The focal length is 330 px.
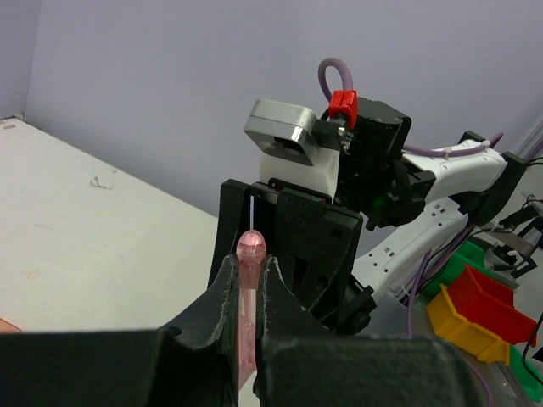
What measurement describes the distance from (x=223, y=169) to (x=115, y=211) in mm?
261

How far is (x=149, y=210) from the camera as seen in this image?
684 mm

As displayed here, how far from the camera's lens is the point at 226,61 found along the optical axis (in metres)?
0.693

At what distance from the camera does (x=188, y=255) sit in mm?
625

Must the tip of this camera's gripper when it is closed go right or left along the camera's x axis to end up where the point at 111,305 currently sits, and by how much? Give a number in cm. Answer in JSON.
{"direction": "left", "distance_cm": 22.4}

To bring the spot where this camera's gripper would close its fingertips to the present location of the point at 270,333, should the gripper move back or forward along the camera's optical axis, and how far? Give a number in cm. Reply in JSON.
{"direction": "back", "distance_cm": 7.8}

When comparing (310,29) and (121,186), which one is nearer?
(310,29)

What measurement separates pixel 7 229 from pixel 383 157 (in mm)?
536

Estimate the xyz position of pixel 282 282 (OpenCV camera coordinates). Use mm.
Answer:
(2, 25, 109)

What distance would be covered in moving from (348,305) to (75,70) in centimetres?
76.1

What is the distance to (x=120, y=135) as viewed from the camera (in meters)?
0.783

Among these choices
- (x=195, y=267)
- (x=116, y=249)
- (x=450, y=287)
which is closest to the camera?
(x=116, y=249)

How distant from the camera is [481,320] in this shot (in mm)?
732

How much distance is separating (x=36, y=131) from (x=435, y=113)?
0.870 m

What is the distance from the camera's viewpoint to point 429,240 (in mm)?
495

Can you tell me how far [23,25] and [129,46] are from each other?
8.15 inches

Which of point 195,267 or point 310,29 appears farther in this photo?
point 310,29

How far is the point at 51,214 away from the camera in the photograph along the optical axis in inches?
21.58

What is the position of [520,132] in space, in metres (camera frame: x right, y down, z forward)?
(0.511, -0.154, 0.686)

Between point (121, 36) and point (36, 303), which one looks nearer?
point (36, 303)

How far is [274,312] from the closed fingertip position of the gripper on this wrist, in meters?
0.064

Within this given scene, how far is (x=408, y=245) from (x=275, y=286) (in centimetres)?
44.7

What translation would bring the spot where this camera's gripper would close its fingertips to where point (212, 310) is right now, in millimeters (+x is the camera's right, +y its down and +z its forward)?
(-9, 3, -62)

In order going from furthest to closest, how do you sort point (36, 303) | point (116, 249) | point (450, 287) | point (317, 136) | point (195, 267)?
1. point (450, 287)
2. point (195, 267)
3. point (116, 249)
4. point (36, 303)
5. point (317, 136)

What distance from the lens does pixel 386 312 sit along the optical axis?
0.762 m

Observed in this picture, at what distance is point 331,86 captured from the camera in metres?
0.690

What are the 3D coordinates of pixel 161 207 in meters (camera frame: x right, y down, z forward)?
(-0.248, 0.003, 0.712)
